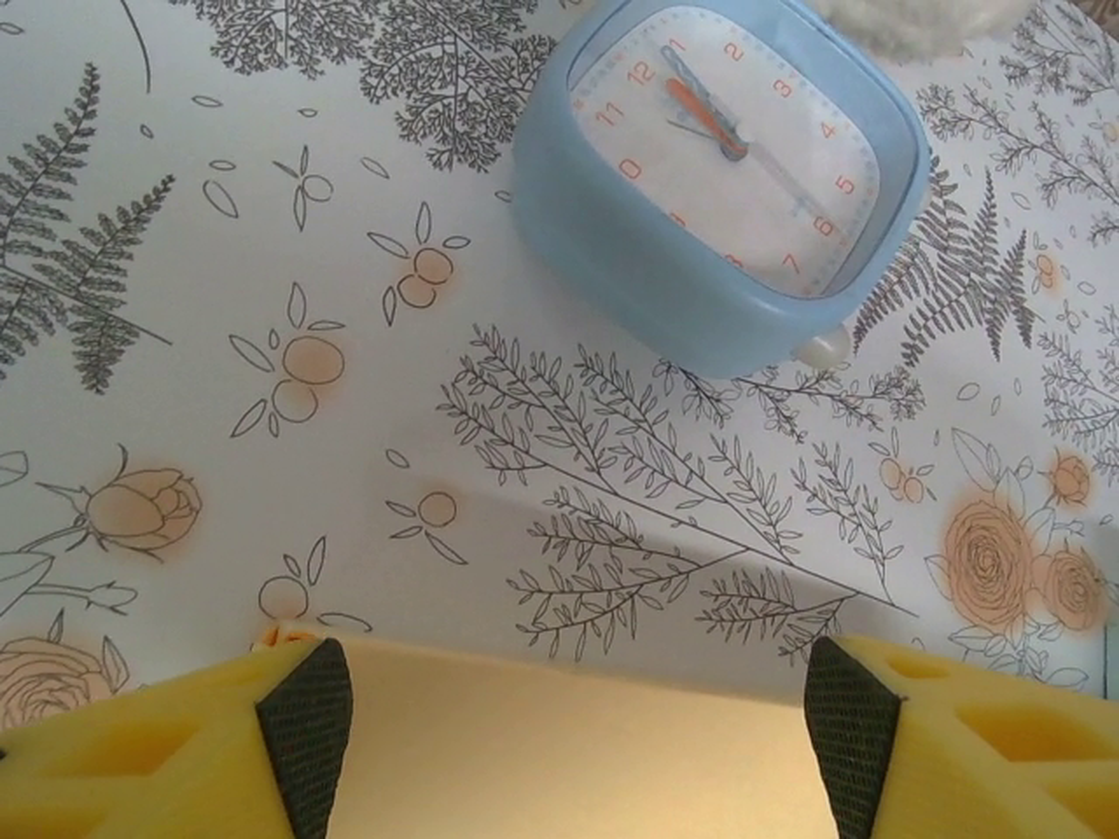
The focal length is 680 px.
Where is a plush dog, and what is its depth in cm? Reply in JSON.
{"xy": [903, 30], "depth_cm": 18.2}
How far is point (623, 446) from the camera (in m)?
0.177
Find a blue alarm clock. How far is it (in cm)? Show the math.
Location: (721, 166)
Endpoints: (539, 81), (889, 261)
Size in the image = √((889 - 539)² + (261 - 81)²) = 394 px
Real size ≈ 8.8 cm
Depth = focal length · real size / size in the image = 680 · 8.8 / 394 = 15.2 cm
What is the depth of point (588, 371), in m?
0.177
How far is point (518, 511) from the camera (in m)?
0.163
